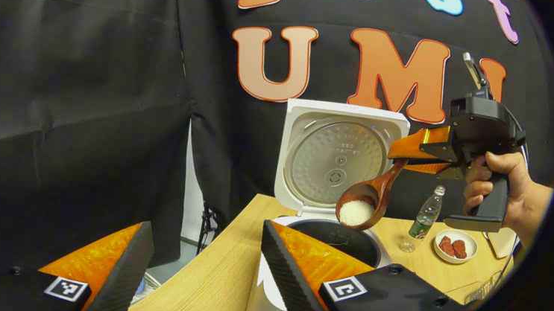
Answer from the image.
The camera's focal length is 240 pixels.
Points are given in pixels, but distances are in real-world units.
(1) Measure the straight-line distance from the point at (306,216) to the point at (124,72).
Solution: Approximately 69.6 cm.
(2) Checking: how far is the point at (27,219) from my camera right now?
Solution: The point at (27,219) sits about 33.2 cm away.
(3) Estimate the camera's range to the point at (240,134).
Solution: Its depth is about 99.8 cm.
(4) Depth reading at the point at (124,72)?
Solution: Depth: 58.7 cm.
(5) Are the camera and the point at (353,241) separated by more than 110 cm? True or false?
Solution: False
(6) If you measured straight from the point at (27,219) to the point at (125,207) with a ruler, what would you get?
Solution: roughly 37.1 cm
